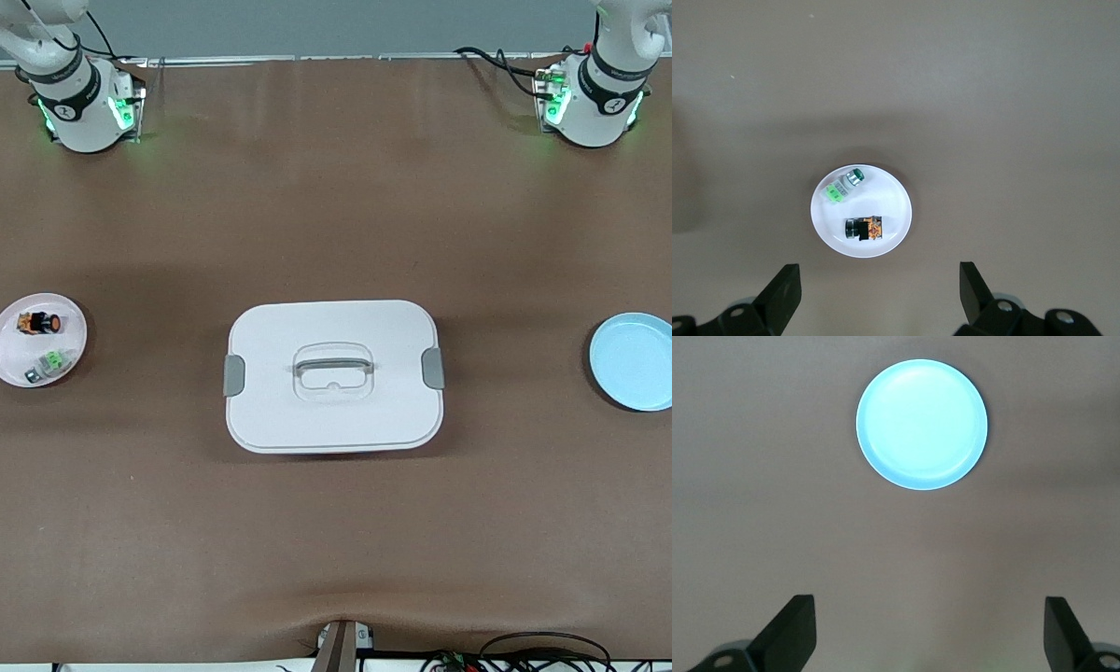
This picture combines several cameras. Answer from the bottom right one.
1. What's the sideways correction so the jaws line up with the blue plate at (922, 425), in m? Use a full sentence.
The lateral offset of the blue plate at (922, 425) from the gripper fingertips is 0.037 meters to the left.
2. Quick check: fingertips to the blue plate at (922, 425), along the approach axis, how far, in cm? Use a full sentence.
The fingertips would draw level with the blue plate at (922, 425) after a forward move of 41.0 centimeters.
